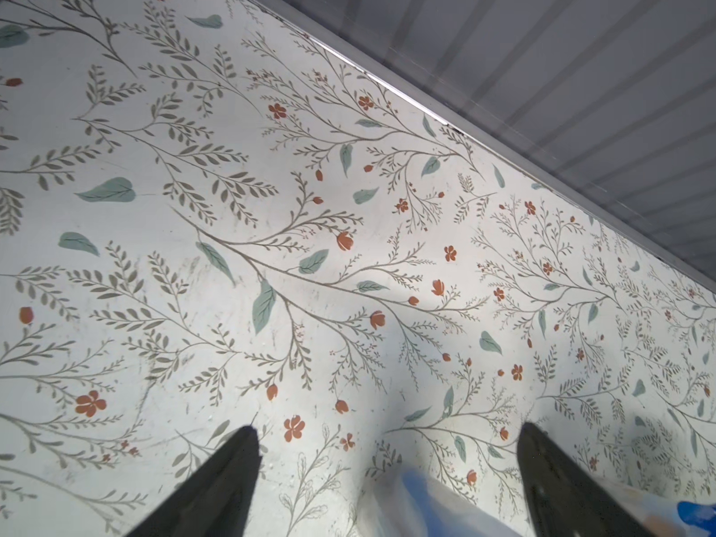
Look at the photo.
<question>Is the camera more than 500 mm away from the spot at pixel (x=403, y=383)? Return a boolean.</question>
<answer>False</answer>
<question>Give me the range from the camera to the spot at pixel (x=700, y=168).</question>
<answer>Around 337 mm.</answer>
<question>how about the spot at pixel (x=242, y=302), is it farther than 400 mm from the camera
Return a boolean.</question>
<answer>False</answer>
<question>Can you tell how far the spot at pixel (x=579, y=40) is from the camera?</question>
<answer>Around 268 mm.</answer>
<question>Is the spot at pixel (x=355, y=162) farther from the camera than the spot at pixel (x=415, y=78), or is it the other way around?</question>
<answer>The spot at pixel (x=415, y=78).</answer>
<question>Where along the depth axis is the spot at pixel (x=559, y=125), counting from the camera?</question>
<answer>Around 351 mm.</answer>
